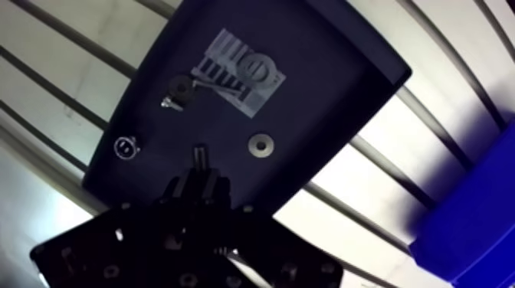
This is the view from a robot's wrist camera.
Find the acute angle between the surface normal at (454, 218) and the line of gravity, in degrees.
88

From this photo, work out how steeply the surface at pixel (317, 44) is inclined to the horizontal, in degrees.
2

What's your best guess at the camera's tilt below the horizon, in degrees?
65

